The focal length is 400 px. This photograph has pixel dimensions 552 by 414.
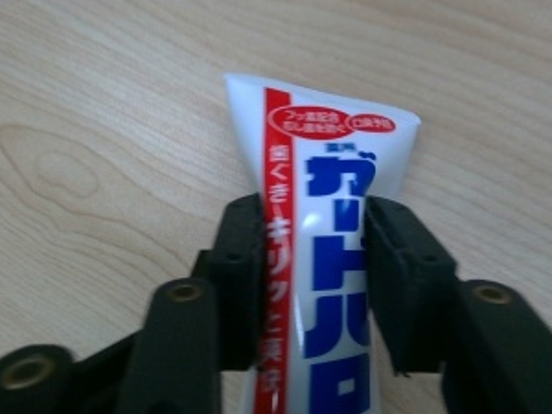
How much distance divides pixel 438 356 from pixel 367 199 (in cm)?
3.7

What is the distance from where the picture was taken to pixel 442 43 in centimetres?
14.1

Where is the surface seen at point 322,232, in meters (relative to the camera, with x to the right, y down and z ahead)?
(0.010, 0.006, 0.088)

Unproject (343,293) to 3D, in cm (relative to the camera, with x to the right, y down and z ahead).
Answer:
(1.4, 1.8, 8.6)

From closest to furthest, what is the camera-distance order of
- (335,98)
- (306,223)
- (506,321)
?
(506,321), (306,223), (335,98)

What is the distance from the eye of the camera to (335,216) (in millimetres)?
89

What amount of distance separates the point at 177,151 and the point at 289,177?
60 millimetres

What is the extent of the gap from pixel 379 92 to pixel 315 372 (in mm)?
97

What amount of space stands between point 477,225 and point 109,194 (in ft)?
0.400

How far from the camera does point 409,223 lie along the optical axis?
8.3 centimetres

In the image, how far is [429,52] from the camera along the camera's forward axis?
14.0cm

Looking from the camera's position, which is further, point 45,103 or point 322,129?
point 45,103

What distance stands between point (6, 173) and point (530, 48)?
0.189 meters

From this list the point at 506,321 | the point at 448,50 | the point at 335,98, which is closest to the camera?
the point at 506,321

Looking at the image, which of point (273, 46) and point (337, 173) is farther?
point (273, 46)

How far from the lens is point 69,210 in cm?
13.6

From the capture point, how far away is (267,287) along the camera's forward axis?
85mm

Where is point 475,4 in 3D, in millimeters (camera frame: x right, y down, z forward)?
(73, -74, 143)

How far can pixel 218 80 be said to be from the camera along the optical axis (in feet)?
0.467

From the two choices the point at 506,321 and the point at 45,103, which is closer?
the point at 506,321

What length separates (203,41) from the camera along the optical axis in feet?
0.478

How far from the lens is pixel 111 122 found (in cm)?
14.1

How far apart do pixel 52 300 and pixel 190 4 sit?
11.5 centimetres
